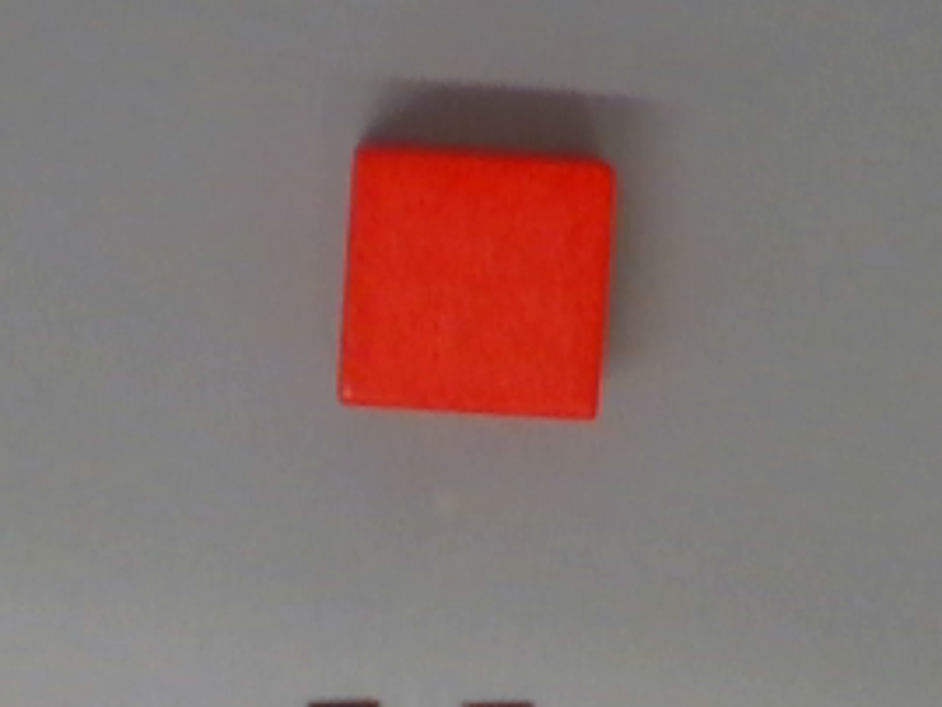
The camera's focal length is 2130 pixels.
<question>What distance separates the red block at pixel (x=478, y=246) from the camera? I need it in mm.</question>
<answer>Approximately 359 mm.</answer>
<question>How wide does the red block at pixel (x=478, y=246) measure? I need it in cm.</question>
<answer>It's about 4.3 cm across.</answer>
